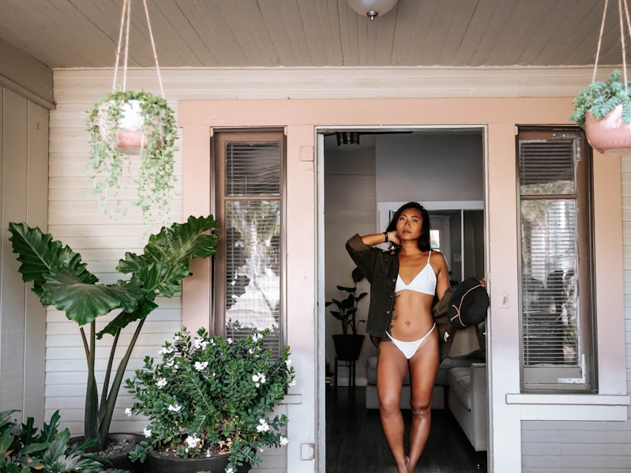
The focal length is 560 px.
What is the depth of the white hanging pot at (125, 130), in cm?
225.2
